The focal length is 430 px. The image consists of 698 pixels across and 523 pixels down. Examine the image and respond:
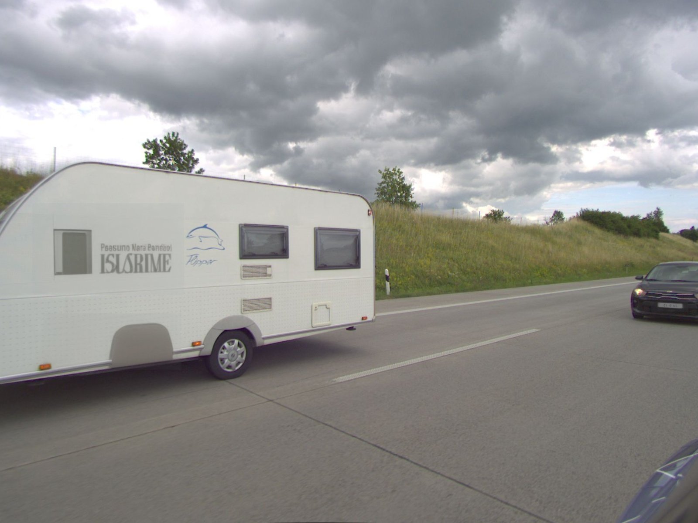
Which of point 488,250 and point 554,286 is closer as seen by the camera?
point 554,286

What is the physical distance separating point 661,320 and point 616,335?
324 centimetres

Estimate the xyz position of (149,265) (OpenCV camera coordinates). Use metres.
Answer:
(-2.28, 0.05, 4.82)

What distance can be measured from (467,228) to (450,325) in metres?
32.7

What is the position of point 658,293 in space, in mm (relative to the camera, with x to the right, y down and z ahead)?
(7507, 749, 11044)

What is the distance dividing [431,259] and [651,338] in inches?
784

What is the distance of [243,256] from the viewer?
214 inches

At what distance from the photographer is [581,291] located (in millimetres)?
20118

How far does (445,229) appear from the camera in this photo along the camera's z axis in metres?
36.4

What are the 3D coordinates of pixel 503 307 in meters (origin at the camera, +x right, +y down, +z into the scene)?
(4.65, 1.35, 13.45)

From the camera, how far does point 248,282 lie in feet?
18.1

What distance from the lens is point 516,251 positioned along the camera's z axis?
39.1m

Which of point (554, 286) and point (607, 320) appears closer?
point (607, 320)

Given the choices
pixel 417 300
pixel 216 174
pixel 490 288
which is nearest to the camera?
pixel 216 174

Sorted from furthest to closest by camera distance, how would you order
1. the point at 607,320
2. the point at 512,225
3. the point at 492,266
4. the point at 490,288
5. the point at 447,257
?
the point at 512,225
the point at 492,266
the point at 447,257
the point at 490,288
the point at 607,320

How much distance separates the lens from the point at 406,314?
11.6m

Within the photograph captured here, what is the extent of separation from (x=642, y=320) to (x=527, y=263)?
1046 inches

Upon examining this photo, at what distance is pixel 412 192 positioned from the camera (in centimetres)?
4844

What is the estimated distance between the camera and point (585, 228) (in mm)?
72672

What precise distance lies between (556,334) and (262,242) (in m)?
6.20

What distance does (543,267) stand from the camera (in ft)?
119

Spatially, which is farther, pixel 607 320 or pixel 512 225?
pixel 512 225

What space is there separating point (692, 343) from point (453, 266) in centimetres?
2000
